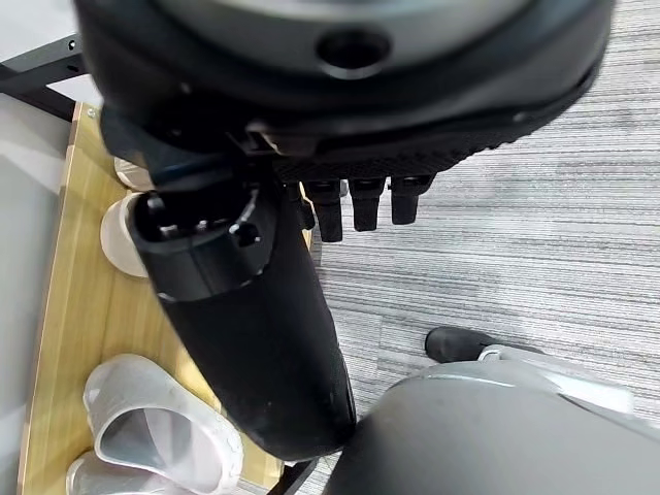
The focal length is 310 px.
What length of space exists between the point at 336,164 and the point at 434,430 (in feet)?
0.261

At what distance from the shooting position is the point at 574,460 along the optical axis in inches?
2.82

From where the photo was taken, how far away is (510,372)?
0.105m

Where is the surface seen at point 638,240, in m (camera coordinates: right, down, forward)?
(0.478, -0.023, 0.479)

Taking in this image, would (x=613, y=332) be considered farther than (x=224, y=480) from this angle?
Yes

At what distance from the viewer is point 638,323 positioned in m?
0.467

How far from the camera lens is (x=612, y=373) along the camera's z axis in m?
0.471

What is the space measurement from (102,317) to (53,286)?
76 mm

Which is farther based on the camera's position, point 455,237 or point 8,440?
point 455,237

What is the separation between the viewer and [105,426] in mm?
326

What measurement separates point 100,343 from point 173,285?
0.459m

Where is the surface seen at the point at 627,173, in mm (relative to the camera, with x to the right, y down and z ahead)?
(473, -130, 493)

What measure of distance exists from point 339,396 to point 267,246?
57 mm

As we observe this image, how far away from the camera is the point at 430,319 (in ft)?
1.809

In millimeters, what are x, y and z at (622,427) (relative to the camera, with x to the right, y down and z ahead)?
(74, 43, 77)

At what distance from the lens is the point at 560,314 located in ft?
1.636

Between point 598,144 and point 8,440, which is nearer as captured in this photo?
point 8,440

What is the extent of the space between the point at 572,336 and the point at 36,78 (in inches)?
29.17

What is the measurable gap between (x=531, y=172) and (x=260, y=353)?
60.7cm

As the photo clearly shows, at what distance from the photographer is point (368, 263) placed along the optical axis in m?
0.599

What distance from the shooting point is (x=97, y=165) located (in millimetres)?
388
